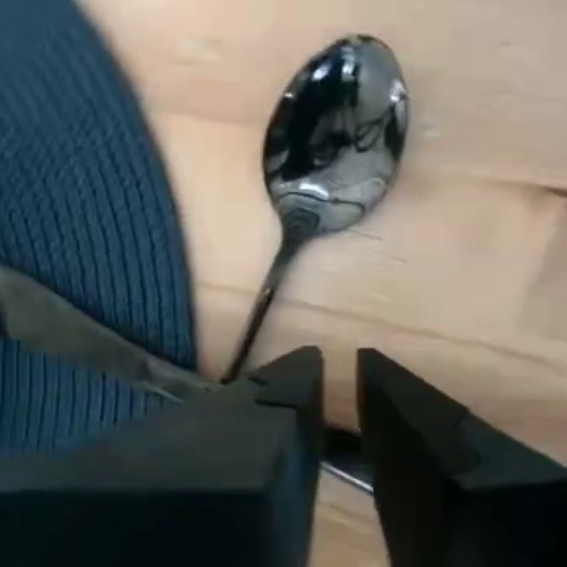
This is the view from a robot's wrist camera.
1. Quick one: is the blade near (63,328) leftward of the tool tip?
Yes.
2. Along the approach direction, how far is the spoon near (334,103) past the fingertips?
5.7 centimeters.
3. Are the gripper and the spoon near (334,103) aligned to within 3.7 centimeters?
No.
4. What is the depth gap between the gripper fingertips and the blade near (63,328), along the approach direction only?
5.0 centimeters.
